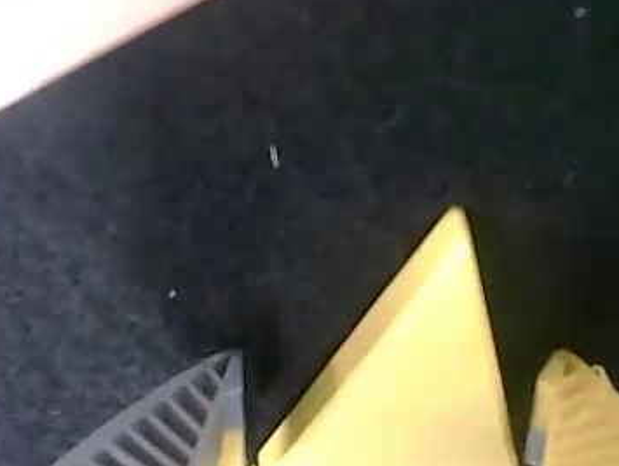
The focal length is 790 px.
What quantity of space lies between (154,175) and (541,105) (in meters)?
0.052

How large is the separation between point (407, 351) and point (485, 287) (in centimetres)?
1.5

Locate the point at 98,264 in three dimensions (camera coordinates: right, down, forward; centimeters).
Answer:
(-3.1, 0.5, 11.7)

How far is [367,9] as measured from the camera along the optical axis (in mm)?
97

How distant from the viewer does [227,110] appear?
10.4 cm

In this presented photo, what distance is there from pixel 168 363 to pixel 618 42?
8.1cm

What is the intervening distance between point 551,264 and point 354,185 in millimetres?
32

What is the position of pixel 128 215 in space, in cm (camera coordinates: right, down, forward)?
(-2.6, -0.2, 11.3)

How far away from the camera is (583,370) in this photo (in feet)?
0.389

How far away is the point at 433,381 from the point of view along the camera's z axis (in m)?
0.119

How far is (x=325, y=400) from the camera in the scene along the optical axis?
0.404 ft

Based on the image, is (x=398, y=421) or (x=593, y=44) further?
(x=398, y=421)

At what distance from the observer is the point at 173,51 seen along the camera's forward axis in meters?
0.100

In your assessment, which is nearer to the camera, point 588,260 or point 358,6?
point 358,6

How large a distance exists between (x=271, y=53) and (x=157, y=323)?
0.047 meters

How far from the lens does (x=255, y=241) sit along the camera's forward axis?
115mm

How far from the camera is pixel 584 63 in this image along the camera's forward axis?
0.332 feet

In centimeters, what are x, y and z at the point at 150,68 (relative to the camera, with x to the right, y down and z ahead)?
(-2.0, -2.1, 10.1)

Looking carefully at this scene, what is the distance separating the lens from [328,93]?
103 millimetres

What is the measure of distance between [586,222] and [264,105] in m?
0.049
